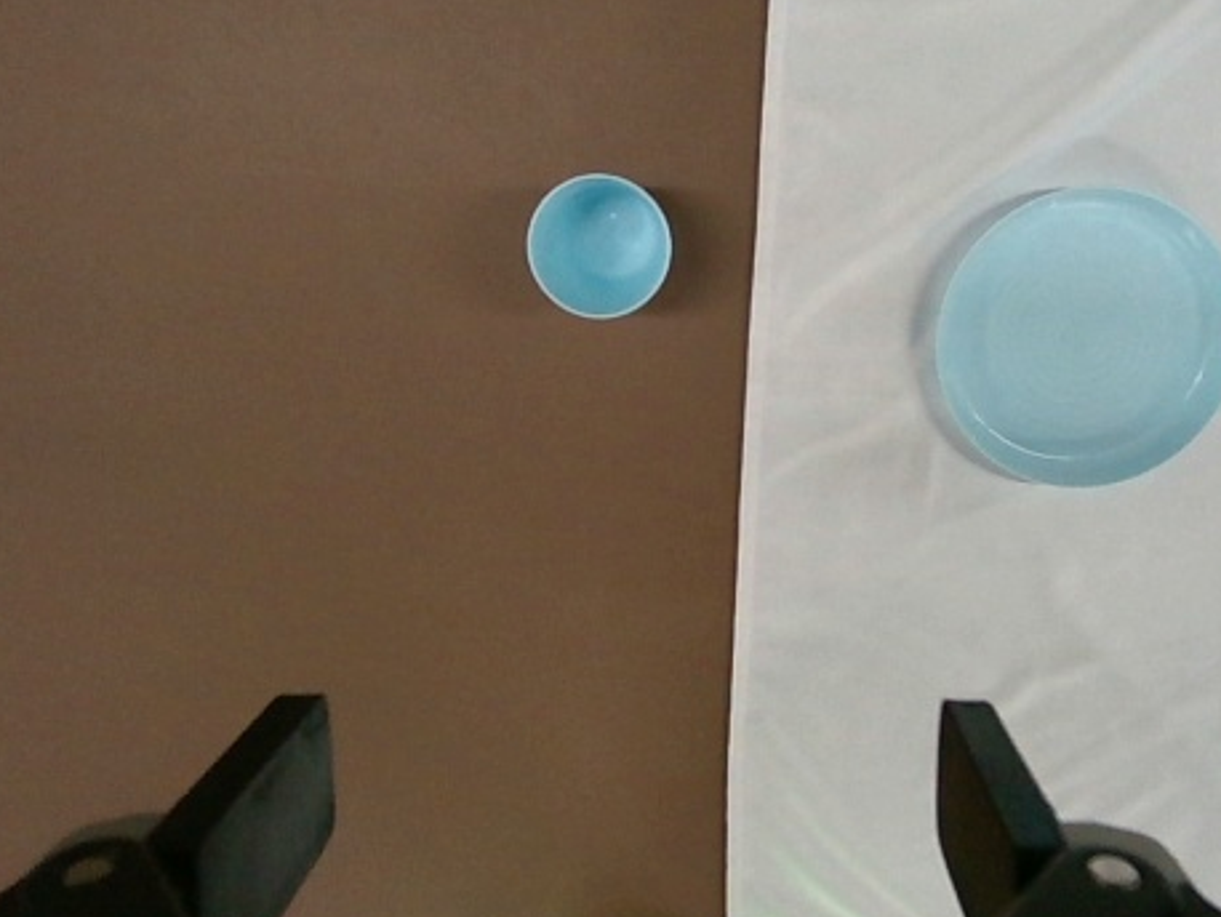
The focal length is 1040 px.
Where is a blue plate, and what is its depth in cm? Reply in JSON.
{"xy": [1091, 315], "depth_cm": 63.3}
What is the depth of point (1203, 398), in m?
0.636
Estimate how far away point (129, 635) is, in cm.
68.5
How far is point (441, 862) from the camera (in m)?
0.718
